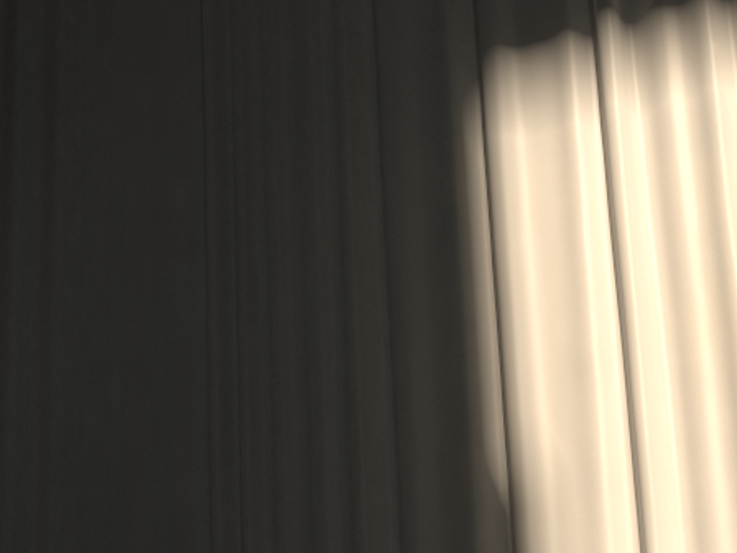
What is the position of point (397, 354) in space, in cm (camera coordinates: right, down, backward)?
(14, 37, -679)

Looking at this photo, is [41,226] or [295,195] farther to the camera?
[41,226]

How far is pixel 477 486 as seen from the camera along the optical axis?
643 centimetres

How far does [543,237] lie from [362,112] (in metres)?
1.25

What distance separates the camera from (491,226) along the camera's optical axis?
6867 mm

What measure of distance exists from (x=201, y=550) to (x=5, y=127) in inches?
112

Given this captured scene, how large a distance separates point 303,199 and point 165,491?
1.62 meters

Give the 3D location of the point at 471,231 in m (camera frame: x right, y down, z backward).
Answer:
(0.48, -0.21, -6.85)

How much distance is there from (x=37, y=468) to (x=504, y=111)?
305 centimetres

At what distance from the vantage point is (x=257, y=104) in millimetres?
7655

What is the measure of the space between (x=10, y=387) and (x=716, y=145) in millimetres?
3996

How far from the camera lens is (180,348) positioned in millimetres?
7406

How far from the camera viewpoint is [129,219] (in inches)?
306

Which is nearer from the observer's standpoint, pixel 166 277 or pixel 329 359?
pixel 329 359

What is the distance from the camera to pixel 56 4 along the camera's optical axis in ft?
27.9

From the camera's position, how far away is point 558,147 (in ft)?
22.2

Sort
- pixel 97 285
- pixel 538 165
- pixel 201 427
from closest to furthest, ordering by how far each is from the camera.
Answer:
pixel 538 165
pixel 201 427
pixel 97 285

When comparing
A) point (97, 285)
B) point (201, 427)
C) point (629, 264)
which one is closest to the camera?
point (629, 264)

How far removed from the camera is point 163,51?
7992 millimetres

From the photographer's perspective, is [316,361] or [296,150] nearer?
[316,361]

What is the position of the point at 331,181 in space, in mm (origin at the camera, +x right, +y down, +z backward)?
(-184, -463, -7303)

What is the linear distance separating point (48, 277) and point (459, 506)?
2.82 meters

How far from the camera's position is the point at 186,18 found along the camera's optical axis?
314 inches
